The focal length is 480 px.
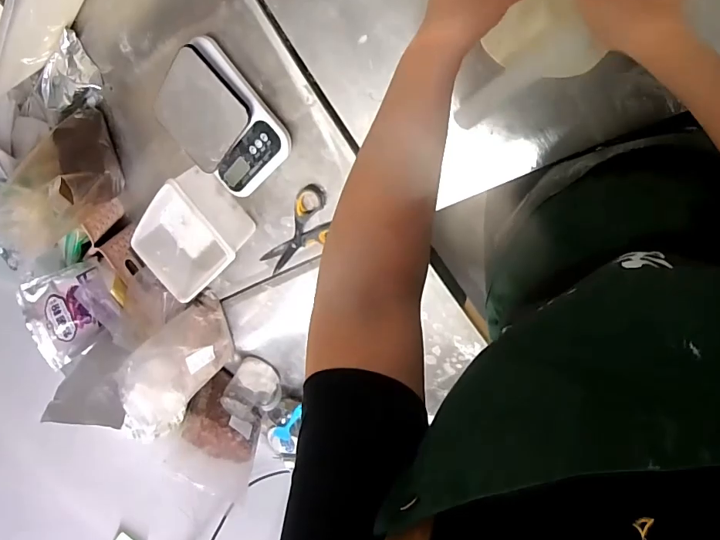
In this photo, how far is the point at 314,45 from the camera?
49.5 cm

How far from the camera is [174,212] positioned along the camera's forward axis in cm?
76.8

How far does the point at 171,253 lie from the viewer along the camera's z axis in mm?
801

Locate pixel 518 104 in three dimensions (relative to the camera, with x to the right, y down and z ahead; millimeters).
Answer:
(154, -166, 434)

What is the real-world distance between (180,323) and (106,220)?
9.36 inches

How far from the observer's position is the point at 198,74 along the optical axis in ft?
1.765

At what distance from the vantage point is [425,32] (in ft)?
1.076

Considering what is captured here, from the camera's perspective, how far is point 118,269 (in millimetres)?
803

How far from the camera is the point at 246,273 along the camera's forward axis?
782 millimetres

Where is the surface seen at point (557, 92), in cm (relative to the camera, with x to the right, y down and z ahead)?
(18.4, -17.2, 40.4)

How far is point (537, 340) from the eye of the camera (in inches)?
9.66

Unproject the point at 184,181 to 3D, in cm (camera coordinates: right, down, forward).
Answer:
(-24.9, -11.6, 62.1)

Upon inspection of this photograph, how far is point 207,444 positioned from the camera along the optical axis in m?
0.936

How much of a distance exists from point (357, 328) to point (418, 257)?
0.077 meters
